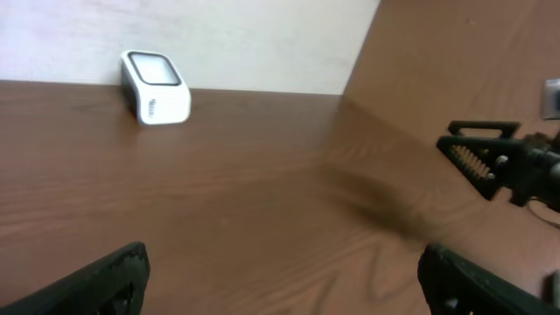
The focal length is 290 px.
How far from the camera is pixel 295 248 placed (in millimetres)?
354

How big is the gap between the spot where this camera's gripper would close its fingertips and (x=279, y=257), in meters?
0.251

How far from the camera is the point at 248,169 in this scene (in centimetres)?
47.0

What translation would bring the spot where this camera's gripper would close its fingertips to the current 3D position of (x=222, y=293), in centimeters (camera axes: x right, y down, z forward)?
(-5.6, 9.6, 17.5)

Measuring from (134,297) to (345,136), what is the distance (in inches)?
27.93

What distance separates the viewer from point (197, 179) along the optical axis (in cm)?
40.1

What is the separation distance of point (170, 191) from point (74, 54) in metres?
0.331

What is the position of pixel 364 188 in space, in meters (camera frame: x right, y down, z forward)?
(0.160, 0.059, 0.551)

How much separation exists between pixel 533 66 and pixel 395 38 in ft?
1.269

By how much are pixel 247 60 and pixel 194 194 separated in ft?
1.544

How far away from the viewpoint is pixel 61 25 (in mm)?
452

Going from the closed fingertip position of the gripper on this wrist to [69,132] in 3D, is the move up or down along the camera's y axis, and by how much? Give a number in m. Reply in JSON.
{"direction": "up", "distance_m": 0.069}

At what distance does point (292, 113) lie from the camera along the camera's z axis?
77.1 centimetres

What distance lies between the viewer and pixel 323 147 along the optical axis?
647mm

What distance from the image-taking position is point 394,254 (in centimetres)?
41.0

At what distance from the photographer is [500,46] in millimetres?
767

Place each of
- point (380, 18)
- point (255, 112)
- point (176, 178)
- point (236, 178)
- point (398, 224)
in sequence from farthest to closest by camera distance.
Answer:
point (380, 18)
point (255, 112)
point (398, 224)
point (236, 178)
point (176, 178)

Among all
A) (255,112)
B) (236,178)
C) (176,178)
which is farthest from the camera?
(255,112)

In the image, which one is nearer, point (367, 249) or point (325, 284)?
point (325, 284)

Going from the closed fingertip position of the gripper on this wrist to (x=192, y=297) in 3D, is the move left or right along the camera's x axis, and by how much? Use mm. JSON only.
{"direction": "left", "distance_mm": 81}

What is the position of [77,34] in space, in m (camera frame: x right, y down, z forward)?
(-0.343, -0.208, 0.471)

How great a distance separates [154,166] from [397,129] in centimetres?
85.4

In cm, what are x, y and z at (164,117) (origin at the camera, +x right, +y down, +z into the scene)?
(-20.2, -6.9, 48.4)

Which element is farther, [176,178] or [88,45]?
[88,45]

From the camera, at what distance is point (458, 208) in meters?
0.619
